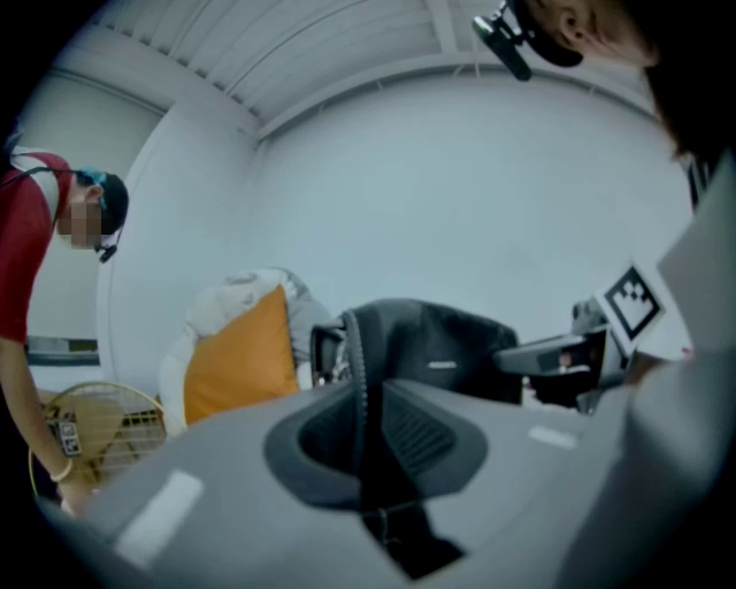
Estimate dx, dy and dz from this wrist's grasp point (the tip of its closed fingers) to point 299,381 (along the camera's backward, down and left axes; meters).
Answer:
(-0.293, 0.169, 0.186)

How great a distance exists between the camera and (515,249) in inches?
20.89

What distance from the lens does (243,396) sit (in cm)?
33.3

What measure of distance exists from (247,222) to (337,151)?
2.857 ft

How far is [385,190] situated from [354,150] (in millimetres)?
413

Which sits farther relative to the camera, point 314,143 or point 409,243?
point 314,143

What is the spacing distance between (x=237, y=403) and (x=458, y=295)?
764 millimetres

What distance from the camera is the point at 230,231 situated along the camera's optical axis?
1223 millimetres

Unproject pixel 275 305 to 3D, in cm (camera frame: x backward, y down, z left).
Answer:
(-50.3, 3.2, 29.1)

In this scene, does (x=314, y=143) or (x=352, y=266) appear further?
(x=314, y=143)

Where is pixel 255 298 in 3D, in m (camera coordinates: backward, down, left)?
(-0.601, 0.013, 0.435)

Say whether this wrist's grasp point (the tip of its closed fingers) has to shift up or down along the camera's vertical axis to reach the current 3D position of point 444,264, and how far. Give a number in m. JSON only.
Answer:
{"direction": "up", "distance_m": 0.173}

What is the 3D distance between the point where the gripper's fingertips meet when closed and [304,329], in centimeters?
42.1

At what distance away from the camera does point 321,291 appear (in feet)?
2.680

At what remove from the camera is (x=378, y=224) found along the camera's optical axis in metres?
0.744

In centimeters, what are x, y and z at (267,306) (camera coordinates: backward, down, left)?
(-49.4, 3.5, 31.4)

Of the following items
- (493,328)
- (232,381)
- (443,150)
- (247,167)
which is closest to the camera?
(493,328)

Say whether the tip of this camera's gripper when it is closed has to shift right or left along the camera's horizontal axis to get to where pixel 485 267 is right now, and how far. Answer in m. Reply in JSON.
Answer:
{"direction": "right", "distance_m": 0.428}

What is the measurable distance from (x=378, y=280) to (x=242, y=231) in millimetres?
1244

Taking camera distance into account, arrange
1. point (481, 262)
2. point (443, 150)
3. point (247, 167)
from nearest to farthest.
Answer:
point (481, 262)
point (443, 150)
point (247, 167)

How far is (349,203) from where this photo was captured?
815 millimetres

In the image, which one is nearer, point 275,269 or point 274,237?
point 275,269

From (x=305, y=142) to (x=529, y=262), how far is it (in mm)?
1630

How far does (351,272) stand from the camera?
768 mm

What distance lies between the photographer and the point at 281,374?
35.1cm

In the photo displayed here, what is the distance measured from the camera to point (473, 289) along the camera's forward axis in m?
0.581

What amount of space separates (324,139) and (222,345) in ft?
4.524
